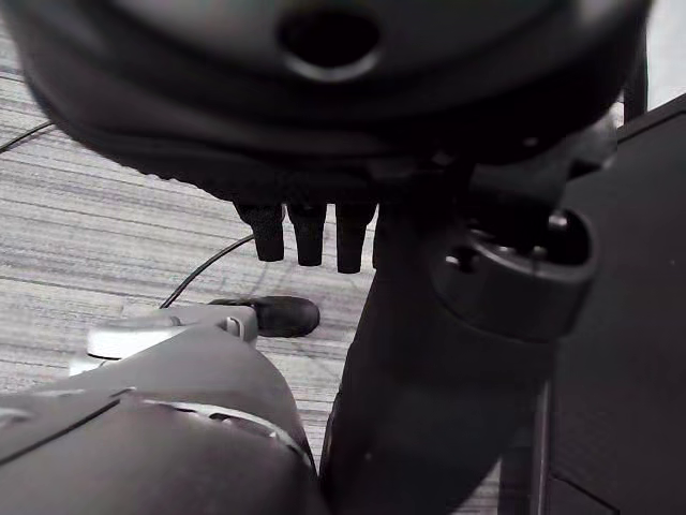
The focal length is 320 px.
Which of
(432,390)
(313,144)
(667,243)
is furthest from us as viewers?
(667,243)

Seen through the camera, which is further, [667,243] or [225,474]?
[667,243]

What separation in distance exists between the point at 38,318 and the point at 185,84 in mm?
625

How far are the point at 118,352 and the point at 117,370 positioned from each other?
17.8 cm

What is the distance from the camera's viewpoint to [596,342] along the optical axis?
0.335 m

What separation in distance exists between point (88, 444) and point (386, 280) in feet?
0.260

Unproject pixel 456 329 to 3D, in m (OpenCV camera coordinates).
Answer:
(0.022, 0.012, 0.064)

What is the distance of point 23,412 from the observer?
8.4 cm

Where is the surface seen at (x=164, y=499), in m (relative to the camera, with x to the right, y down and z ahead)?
(-0.037, 0.047, 0.066)

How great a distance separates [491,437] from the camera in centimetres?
8.3

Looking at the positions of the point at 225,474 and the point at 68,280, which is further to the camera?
the point at 68,280

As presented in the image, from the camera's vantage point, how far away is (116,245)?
50.8 cm

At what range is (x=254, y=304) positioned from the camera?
0.507 meters

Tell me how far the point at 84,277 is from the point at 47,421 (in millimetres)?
527

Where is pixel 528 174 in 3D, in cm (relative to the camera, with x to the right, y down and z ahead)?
(3.0, -1.5, 5.2)

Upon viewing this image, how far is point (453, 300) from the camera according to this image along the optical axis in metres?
0.061

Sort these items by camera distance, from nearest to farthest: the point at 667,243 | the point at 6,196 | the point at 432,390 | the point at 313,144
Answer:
the point at 313,144, the point at 432,390, the point at 667,243, the point at 6,196

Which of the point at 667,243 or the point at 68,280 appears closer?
the point at 667,243

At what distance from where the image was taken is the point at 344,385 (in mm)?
104

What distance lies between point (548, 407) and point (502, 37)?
0.471 meters

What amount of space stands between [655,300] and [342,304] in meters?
0.408

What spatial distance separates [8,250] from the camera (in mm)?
480

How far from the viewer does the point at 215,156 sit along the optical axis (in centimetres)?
5.9
